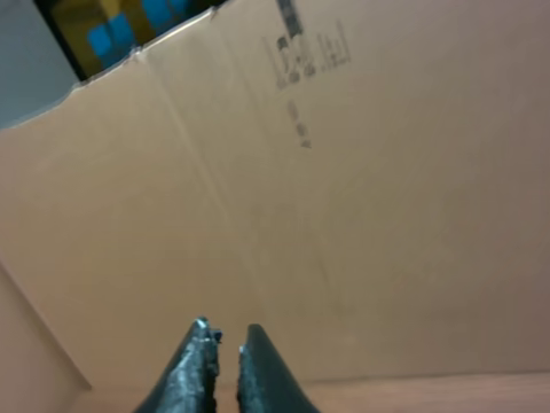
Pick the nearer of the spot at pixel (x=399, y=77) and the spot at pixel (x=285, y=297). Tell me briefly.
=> the spot at pixel (x=399, y=77)
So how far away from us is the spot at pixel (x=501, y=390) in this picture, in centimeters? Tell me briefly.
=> Maybe 69.3 centimeters.
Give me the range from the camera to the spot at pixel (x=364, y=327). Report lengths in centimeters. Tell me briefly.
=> I'd say 73.0 centimeters.
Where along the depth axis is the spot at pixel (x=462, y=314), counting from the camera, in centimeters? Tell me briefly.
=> Depth: 67.3 centimeters.
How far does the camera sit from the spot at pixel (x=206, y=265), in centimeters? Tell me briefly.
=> Estimated at 75.1 centimeters.
